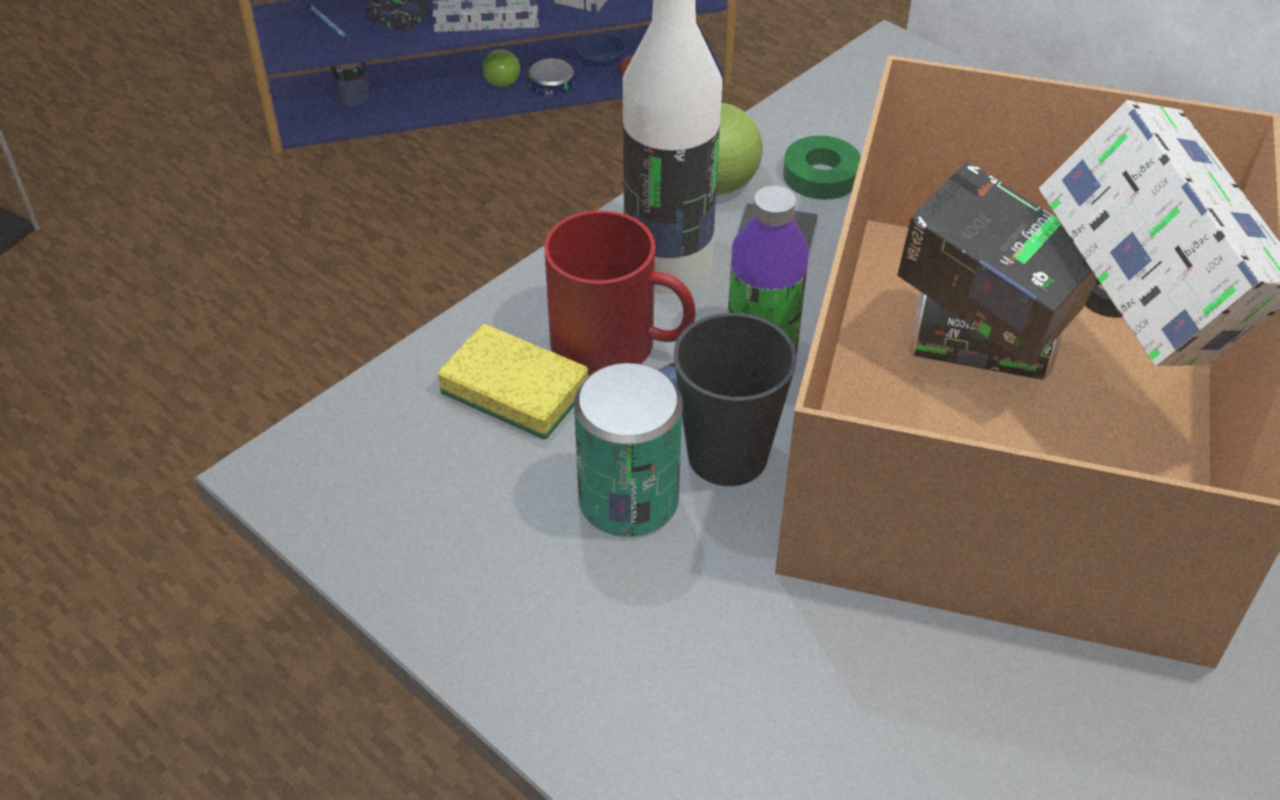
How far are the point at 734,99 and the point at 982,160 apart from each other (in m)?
1.575

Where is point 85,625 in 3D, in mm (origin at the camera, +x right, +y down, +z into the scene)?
(-737, 300, 1908)

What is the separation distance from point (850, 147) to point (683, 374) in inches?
16.47

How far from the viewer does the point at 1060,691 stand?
0.947 meters

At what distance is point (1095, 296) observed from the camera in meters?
1.180

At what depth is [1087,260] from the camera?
0.992m

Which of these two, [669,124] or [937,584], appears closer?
[937,584]

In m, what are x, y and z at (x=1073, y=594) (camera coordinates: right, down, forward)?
(0.285, 0.128, 0.943)

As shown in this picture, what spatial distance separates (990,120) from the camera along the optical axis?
3.820 ft

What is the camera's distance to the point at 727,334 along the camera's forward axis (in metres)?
1.046

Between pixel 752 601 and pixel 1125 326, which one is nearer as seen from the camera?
pixel 752 601

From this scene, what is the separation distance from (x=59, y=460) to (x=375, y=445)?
120.3cm

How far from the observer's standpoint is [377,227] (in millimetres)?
2464

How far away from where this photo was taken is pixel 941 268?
1056 millimetres

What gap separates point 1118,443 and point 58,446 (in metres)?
1.600

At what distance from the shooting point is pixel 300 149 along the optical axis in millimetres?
2611

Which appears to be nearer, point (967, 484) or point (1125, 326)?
point (967, 484)
